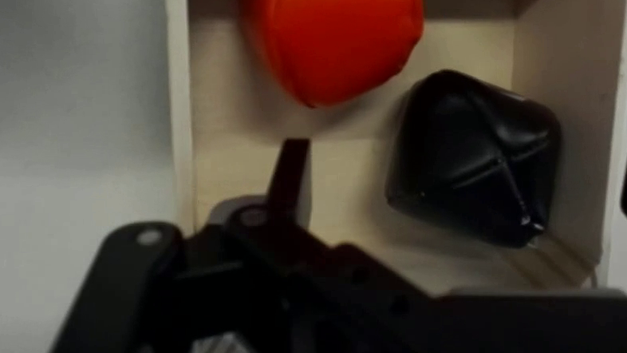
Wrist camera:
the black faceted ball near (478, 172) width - 5.3 centimeters.
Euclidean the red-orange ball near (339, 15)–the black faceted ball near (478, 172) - 6.5 centimeters.
